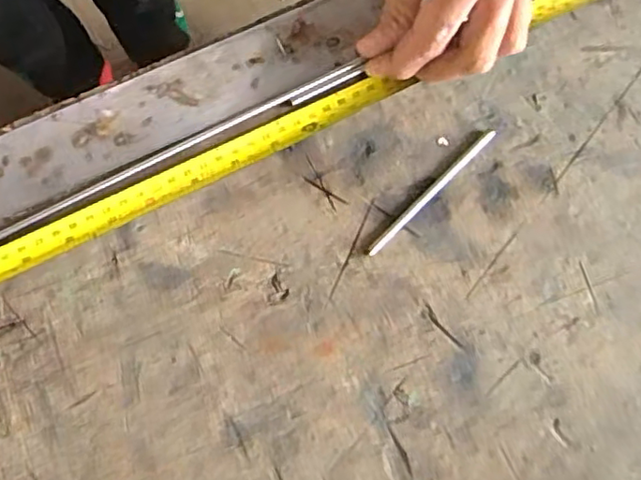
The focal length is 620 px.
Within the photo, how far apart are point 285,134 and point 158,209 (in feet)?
0.279

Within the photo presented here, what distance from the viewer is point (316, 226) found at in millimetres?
355

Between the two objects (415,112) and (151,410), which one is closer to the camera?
(151,410)

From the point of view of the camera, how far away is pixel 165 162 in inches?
13.73

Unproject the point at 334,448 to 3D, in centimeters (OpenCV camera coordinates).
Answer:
(0.4, 10.6, 34.1)

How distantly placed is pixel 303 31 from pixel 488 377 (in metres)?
0.222

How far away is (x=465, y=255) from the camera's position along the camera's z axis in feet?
1.198

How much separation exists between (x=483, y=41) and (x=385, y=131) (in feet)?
0.239

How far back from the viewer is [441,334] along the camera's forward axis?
358 mm

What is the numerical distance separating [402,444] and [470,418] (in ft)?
0.127

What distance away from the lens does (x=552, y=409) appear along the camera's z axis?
360 mm

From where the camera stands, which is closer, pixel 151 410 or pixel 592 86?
pixel 151 410

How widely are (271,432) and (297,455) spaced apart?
0.017 meters

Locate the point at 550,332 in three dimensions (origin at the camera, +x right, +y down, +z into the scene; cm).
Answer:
(12.2, 4.8, 36.7)

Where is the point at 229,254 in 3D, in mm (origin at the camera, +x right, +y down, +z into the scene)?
(-53, 7, 345)

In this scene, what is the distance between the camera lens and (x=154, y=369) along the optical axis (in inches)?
13.01

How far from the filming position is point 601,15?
0.400 m

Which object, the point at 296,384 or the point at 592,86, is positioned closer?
the point at 296,384

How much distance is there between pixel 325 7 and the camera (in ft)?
1.236

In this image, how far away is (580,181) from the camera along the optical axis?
1.251 feet

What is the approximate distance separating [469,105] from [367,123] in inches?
2.48
